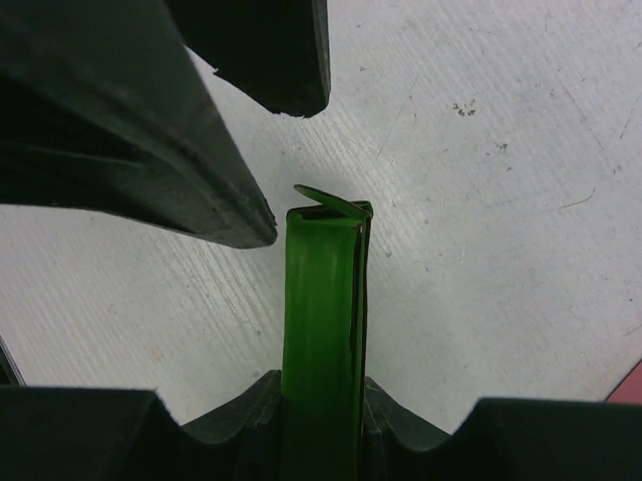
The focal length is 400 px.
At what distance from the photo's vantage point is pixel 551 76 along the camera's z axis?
0.198m

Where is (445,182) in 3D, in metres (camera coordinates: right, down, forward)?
(0.063, -0.028, 0.197)

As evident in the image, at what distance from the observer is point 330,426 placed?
108 millimetres

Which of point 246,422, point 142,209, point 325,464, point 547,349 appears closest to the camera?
point 142,209

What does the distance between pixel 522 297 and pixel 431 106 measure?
10.5 centimetres

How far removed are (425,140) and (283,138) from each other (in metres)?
0.072

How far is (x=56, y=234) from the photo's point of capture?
0.661 ft

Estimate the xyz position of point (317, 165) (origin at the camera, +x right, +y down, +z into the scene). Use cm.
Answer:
(-0.1, -3.7, 19.9)

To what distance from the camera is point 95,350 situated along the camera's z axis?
197 mm

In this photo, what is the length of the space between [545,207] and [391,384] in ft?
0.379

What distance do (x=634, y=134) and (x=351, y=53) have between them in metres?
0.148

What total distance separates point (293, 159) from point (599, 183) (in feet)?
0.502

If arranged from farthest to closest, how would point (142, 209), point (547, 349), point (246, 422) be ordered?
point (547, 349) > point (246, 422) > point (142, 209)

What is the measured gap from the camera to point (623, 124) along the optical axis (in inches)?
7.70

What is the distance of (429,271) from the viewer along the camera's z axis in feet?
0.637

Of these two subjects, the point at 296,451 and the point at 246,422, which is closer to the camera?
the point at 246,422

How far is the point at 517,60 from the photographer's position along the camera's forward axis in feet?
0.653

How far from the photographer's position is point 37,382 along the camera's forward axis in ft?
0.649

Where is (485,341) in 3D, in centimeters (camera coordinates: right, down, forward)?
(8.1, 5.0, 19.1)

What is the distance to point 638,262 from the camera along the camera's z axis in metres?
0.191

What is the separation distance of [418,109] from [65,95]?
186 millimetres

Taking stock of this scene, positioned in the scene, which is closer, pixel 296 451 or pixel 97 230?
pixel 296 451

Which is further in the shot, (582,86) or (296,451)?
(582,86)
